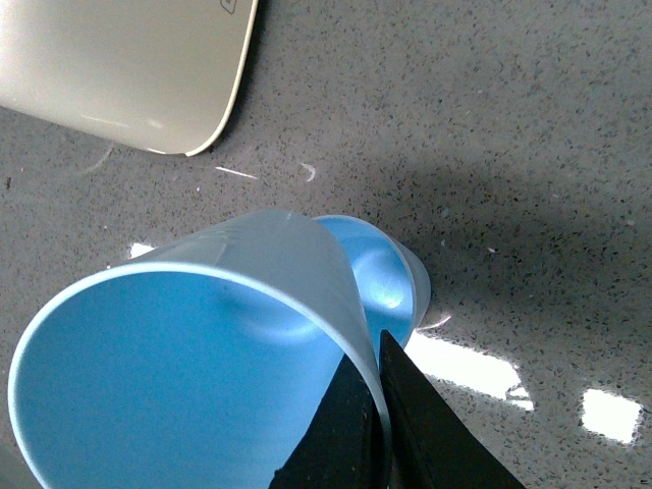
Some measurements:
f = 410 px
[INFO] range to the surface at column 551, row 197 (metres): 0.219
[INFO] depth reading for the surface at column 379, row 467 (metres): 0.076
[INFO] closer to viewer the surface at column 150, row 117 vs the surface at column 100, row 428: surface at column 100, row 428
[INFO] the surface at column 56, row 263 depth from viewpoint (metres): 0.418
